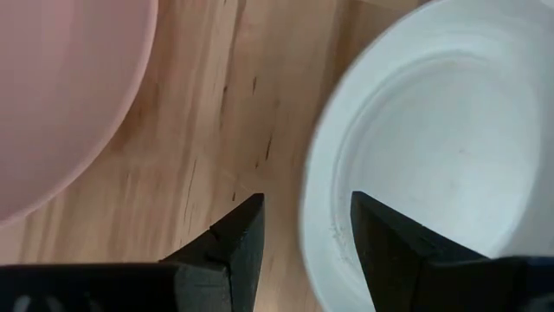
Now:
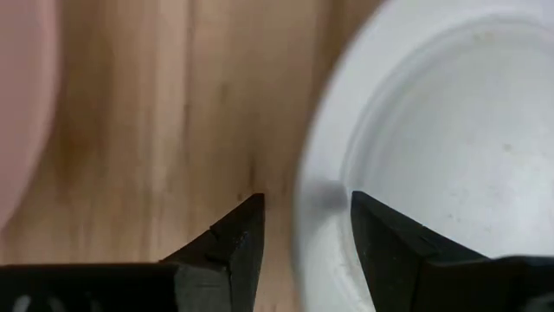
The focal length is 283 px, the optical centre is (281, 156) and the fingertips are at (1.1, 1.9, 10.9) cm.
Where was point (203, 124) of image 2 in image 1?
[236, 106]
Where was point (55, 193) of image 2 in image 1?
[114, 146]
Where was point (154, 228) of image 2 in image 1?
[185, 186]
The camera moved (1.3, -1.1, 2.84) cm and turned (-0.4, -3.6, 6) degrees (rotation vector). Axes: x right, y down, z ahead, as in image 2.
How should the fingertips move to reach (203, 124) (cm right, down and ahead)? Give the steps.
In image 1: (236, 106)
Lens distortion: small
With the camera's turn undone = (236, 106) rotated by (0.4, 3.6, -6) degrees = (249, 108)
Shift in x = 249 - 203 = 46 px
Pixels from centre = 249 - 281 = -32 px
Depth = (focal length * move right - pixels from centre * move ahead) / shift = (283 * 1.3 - (-32) * 2.84) / 46 = (367.9 - (-90.88)) / 46 = 458.78 / 46 = 10.0 cm
Right of the camera = (x - centre x) * depth / focal length = (203 - 281) * 10.0 / 283 = -2.8 cm
Down from the camera = (y - centre y) * depth / focal length = (124 - 156) * 10.0 / 283 = -1.1 cm
From the fingertips = (right, down, depth) - fingertips = (-2.8, -1.1, 10.0) - (1.1, 1.9, 10.9) = (-3.9, -3.0, -0.9) cm
Between the fingers? no
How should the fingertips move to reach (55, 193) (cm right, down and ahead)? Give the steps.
In image 1: (114, 146)
Lens distortion: small
With the camera's turn undone = (114, 146) rotated by (0.4, 3.6, -6) degrees = (137, 160)
Shift in x = 137 - 55 = 82 px
Pixels from centre = 137 - 281 = -144 px
Depth = (focal length * move right - pixels from centre * move ahead) / shift = (283 * 1.3 - (-144) * 2.84) / 82 = (367.9 - (-408.96)) / 82 = 776.86 / 82 = 9.5 cm
Right of the camera = (x - centre x) * depth / focal length = (55 - 281) * 9.5 / 283 = -7.6 cm
Down from the camera = (y - centre y) * depth / focal length = (193 - 156) * 9.5 / 283 = 1.2 cm
From the fingertips = (right, down, depth) - fingertips = (-7.6, 1.2, 9.5) - (1.1, 1.9, 10.9) = (-8.7, -0.7, -1.4) cm
Between the fingers? no
